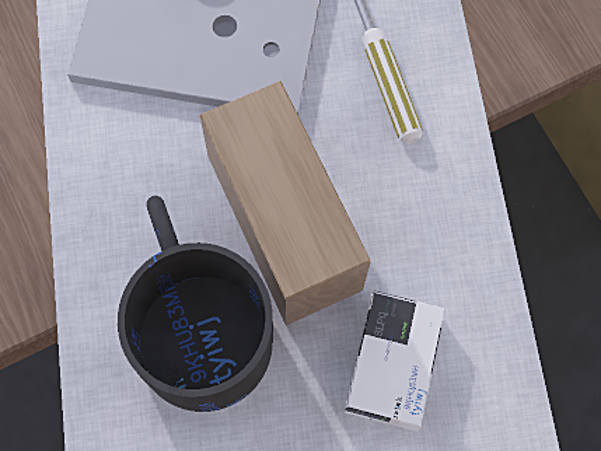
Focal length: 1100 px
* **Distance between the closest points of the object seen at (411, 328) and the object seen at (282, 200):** 0.6 cm
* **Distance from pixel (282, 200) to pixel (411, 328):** 10.3 cm
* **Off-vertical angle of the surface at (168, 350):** 90°
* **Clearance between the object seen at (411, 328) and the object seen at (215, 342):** 4.6 cm
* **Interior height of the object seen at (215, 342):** 5.8 cm
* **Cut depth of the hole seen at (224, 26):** 0.9 cm
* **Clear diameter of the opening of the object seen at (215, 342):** 7.1 cm
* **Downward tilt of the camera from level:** 74°
